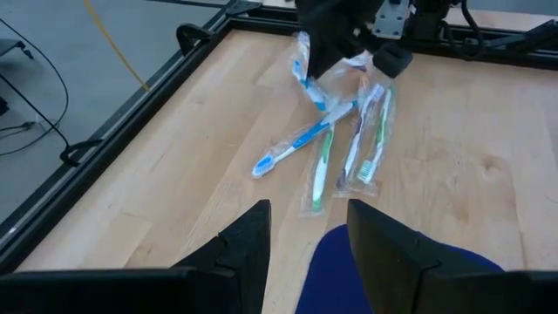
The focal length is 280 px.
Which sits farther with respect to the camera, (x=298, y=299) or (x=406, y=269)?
(x=298, y=299)

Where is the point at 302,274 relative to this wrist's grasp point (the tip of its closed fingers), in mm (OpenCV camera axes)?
(10, 93, 165)

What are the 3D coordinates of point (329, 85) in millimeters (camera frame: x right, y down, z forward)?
(75, -117, 440)

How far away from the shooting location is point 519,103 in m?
0.390

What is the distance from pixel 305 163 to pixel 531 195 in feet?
0.821

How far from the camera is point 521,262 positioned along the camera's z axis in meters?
0.265

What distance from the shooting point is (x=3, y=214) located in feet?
4.466

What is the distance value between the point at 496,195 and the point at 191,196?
0.347m

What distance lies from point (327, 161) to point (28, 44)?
3.149 m

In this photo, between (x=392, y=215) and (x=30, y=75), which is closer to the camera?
(x=392, y=215)

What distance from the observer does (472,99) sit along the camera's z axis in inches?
15.75

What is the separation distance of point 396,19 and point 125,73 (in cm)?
207.3

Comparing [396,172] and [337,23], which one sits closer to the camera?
[337,23]

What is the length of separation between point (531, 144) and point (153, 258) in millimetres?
464

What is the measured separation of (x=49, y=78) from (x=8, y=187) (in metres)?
1.008

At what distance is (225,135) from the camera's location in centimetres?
39.5

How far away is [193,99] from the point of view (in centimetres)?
44.8

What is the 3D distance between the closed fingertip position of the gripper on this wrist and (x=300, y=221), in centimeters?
20.6

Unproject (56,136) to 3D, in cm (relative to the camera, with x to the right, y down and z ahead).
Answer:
(-134.9, -13.9, 167.4)

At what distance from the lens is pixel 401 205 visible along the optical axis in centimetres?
31.0

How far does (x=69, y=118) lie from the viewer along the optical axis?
70.07 inches

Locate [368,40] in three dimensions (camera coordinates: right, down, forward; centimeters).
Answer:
(9.8, -13.4, 31.5)

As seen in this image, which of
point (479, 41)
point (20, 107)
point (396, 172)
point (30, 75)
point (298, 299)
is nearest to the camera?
point (298, 299)

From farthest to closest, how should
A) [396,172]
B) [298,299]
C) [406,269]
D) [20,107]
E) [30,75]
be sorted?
[30,75], [20,107], [396,172], [298,299], [406,269]

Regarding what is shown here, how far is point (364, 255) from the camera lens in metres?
0.089

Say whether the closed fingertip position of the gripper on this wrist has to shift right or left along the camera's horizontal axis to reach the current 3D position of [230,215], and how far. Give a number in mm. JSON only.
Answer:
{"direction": "left", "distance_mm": 67}

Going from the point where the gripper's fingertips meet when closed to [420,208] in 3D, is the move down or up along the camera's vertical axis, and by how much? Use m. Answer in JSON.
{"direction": "down", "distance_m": 0.035}
